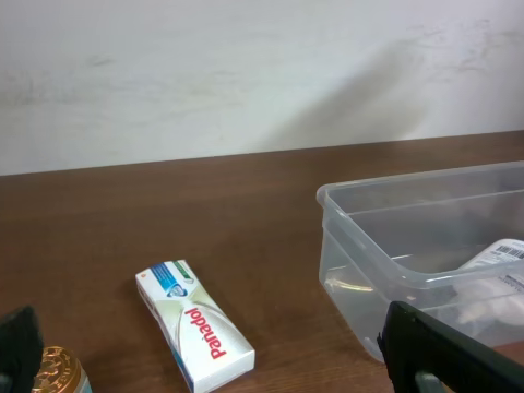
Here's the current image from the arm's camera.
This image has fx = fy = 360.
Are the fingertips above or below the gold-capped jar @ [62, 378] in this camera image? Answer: Above
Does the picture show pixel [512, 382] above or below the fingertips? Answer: Below
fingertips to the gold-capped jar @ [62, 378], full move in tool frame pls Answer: Left 0.090 m, down 0.117 m, forward 0.070 m
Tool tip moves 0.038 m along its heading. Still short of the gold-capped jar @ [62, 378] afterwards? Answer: Yes
